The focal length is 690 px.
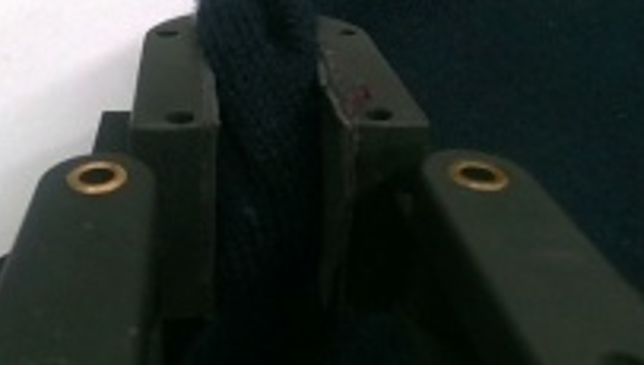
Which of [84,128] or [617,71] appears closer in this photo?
[84,128]

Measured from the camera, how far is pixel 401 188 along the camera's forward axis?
0.292 ft

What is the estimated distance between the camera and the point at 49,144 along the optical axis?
0.13m

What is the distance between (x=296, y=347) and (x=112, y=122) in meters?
0.04

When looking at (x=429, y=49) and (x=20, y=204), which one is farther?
(x=429, y=49)

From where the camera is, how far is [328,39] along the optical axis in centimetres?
10.7

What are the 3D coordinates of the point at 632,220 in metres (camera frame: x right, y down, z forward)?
(0.055, 0.006, 0.136)

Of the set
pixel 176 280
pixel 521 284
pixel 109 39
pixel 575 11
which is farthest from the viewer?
pixel 575 11

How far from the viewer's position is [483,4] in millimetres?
168

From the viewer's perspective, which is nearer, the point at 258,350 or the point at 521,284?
the point at 521,284

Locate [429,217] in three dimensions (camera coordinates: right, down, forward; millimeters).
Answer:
(11, 4, 78)

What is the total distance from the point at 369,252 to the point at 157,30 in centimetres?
4.8

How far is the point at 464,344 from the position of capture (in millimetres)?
71

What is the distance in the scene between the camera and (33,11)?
145mm

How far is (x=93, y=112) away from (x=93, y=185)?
6.6 centimetres

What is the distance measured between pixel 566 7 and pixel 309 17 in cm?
9.3

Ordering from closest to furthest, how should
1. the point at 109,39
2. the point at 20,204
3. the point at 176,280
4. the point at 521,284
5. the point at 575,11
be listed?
the point at 521,284 < the point at 176,280 < the point at 20,204 < the point at 109,39 < the point at 575,11

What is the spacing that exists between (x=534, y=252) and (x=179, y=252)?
0.04 meters

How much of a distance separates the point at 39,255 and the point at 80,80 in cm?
8.4

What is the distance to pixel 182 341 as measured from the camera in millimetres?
92

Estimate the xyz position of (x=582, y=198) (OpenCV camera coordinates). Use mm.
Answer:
(47, 2, 137)

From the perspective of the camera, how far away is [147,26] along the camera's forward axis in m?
0.15

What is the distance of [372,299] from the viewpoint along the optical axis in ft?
0.30
